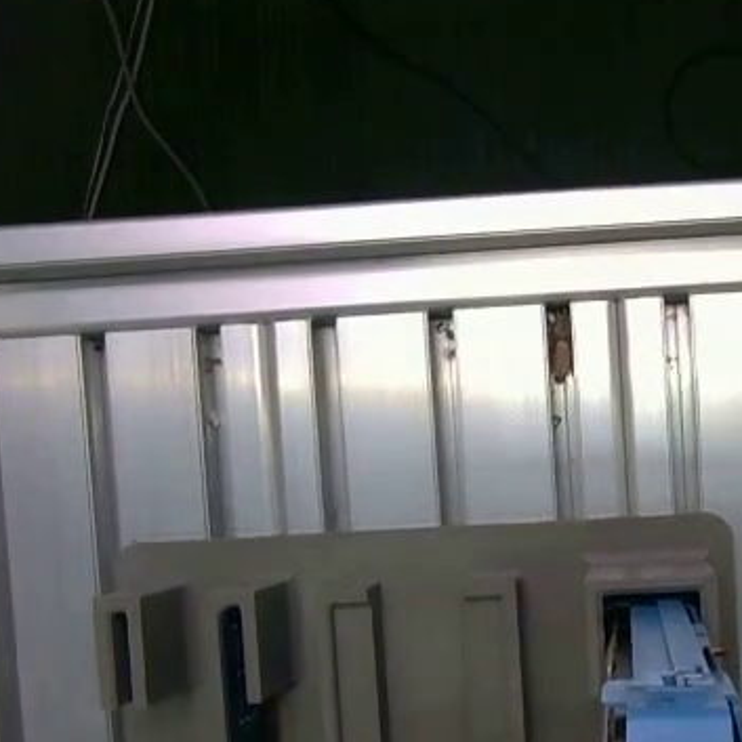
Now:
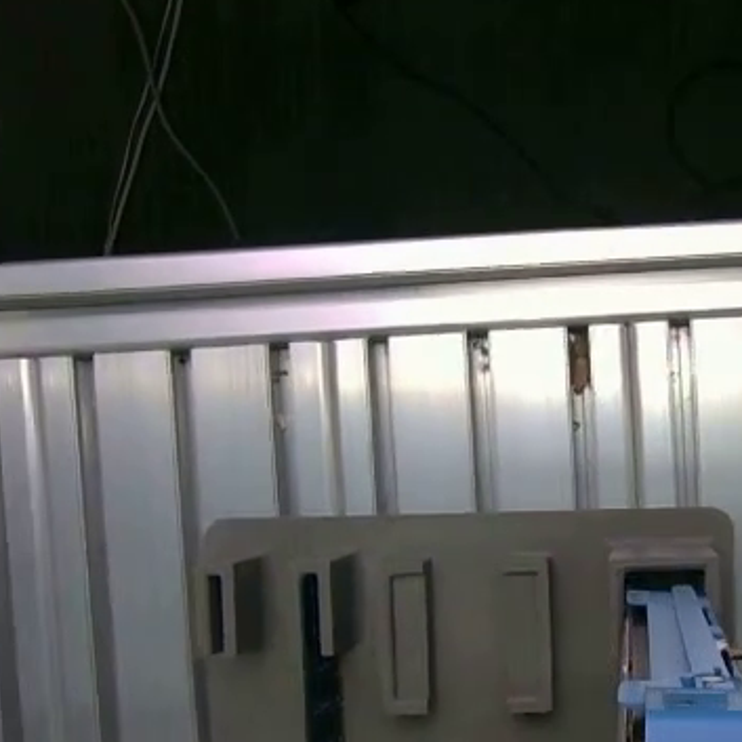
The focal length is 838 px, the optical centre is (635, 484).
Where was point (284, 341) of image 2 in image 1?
[215, 324]
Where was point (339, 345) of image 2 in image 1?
[278, 328]
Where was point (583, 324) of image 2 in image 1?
[564, 301]
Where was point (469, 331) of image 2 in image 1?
[431, 310]
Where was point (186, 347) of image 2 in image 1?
[99, 332]
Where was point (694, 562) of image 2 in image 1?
[688, 582]
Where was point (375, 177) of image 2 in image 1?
[358, 168]
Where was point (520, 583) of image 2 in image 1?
[483, 610]
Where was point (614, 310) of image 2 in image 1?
[601, 284]
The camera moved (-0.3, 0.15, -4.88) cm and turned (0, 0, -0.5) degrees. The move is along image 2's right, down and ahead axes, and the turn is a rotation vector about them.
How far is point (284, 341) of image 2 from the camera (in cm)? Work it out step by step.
Same point in image 1: (215, 324)
Lens distortion: small
With the camera's turn undone = (215, 324) rotated by (0, 0, 0.5) degrees = (216, 320)
Parallax in x = 216 - 284 = -68 px
Pixels from centre = 216 - 635 = -419 px
Depth = (focal length * move right - pixels from centre * move ahead) / parallax = (838 * (-0.3) - (-419) * (-4.88)) / (-68) = (-251.4 - 2044.72) / (-68) = -2296.12 / (-68) = 33.8 cm
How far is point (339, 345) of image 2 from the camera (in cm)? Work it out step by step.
Same point in image 1: (278, 328)
Lens distortion: small
With the camera's turn undone = (278, 328) rotated by (0, 0, 0.5) degrees = (279, 325)
Parallax in x = 279 - 339 = -60 px
Pixels from centre = 279 - 635 = -356 px
Depth = (focal length * move right - pixels from centre * move ahead) / parallax = (838 * (-0.3) - (-356) * (-4.88)) / (-60) = (-251.4 - 1737.28) / (-60) = -1988.68 / (-60) = 33.1 cm
